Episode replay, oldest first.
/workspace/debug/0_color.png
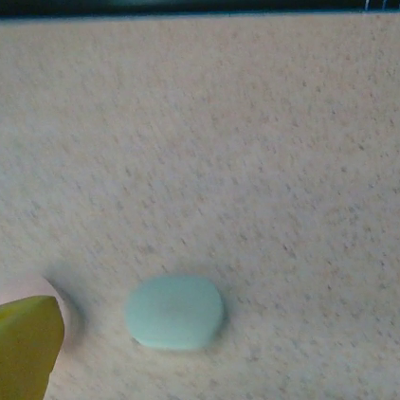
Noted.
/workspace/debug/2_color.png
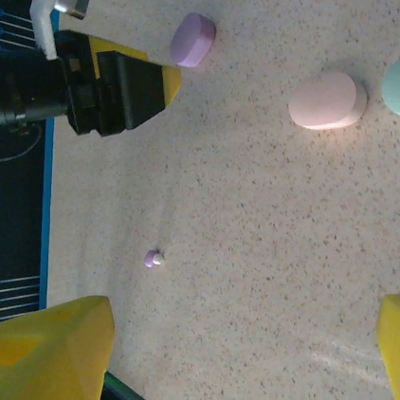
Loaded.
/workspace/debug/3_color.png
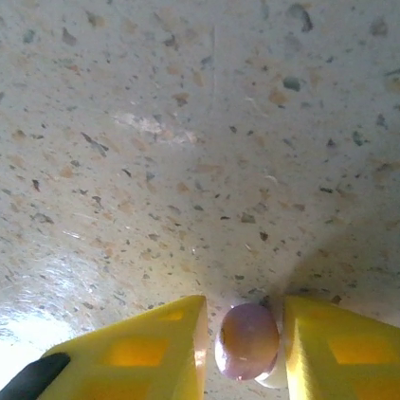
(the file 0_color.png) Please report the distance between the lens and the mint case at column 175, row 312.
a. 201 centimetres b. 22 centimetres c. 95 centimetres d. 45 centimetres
b. 22 centimetres
